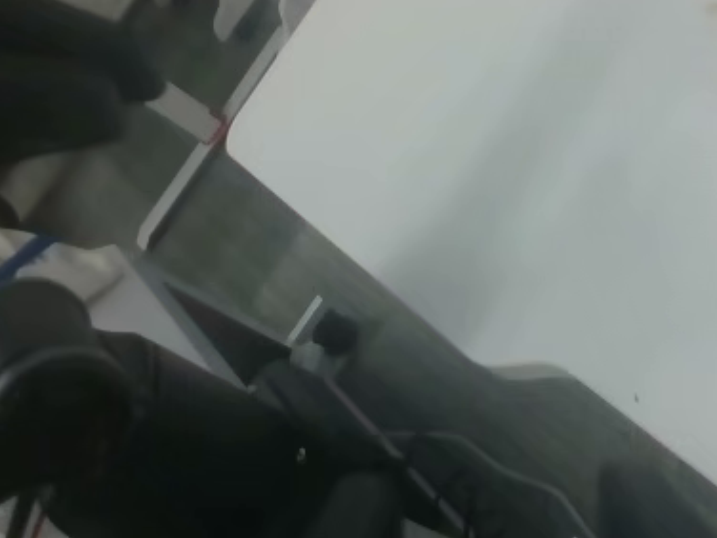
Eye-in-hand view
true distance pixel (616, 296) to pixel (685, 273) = 37 millimeters.
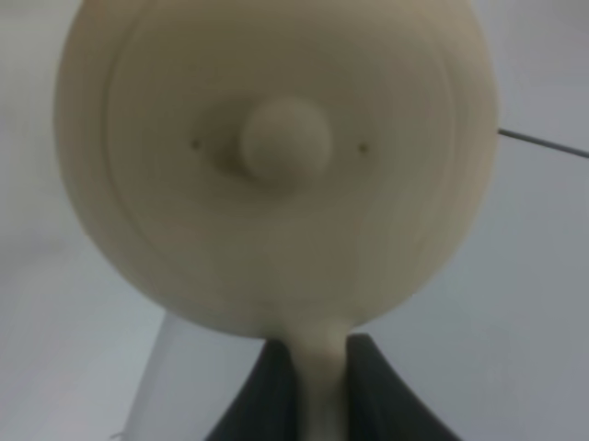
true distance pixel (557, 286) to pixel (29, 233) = 274 millimeters.
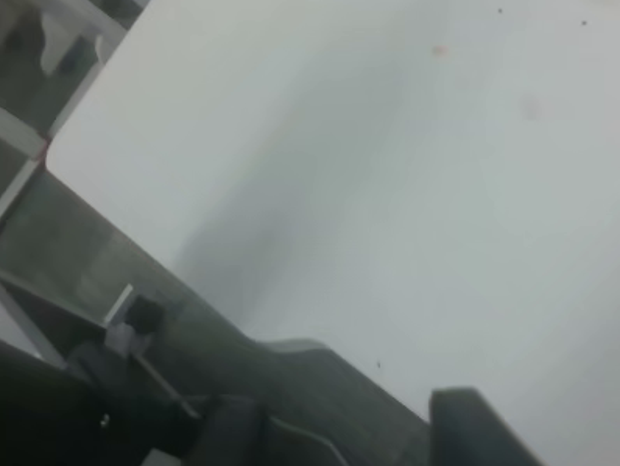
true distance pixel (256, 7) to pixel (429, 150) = 294 millimeters.
